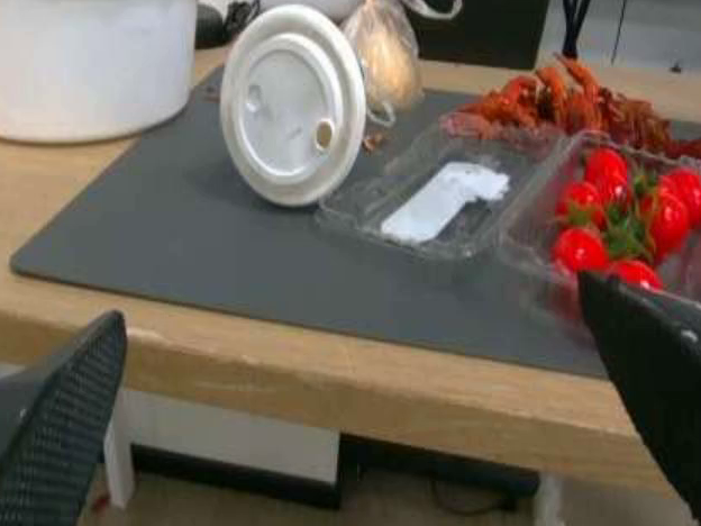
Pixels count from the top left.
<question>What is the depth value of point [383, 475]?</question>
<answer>50.6 inches from the camera.</answer>
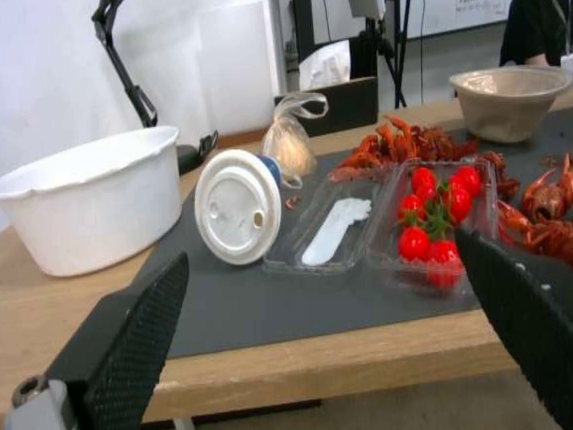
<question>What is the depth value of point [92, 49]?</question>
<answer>31.1 inches from the camera.</answer>
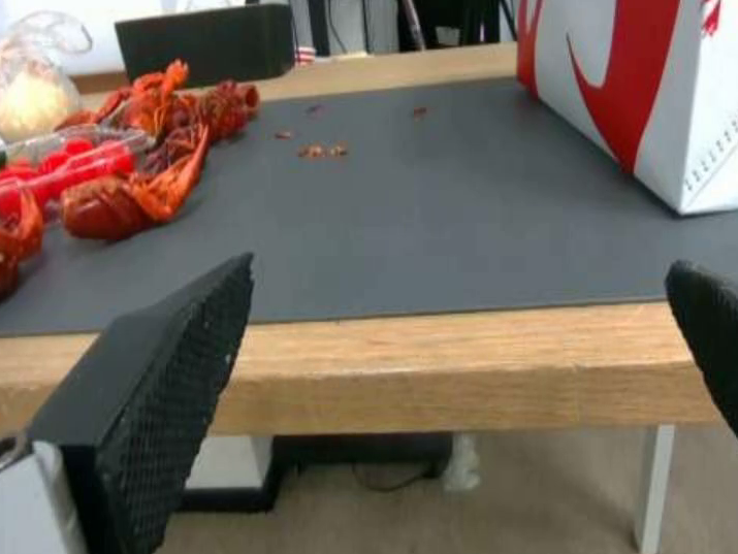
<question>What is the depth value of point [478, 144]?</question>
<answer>14.8 inches from the camera.</answer>
